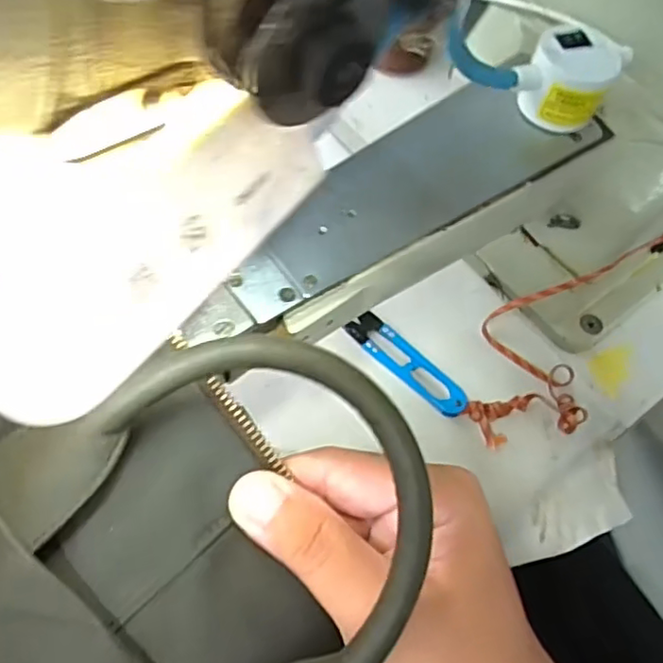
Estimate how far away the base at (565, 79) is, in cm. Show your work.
Endpoints: (594, 29), (533, 125)
Physical span ≈ 5.1 cm
Span in the image = √((594 − 533)² + (125 − 29)²) = 114 px
Focal length ≈ 630 px
Depth = focal length × physical span / span in the image = 630 × 5.1 / 114 = 28.2 cm
